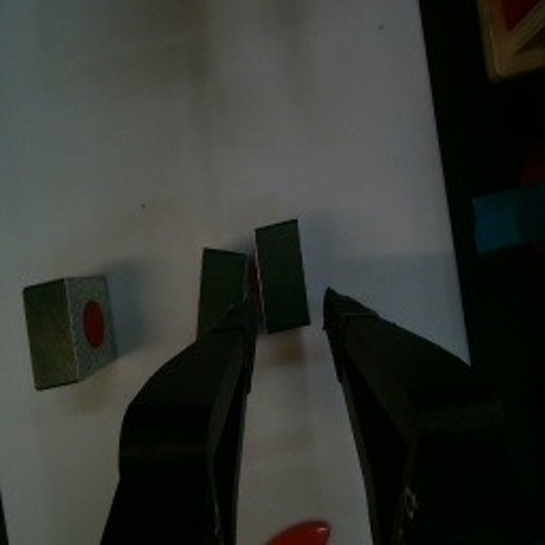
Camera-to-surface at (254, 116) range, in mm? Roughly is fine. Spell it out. One hundred eighty-five millimetres.
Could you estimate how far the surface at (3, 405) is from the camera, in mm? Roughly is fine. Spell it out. One hundred eighty-six millimetres.
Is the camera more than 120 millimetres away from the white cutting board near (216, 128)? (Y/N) Y.
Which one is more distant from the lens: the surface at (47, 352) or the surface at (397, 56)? The surface at (397, 56).
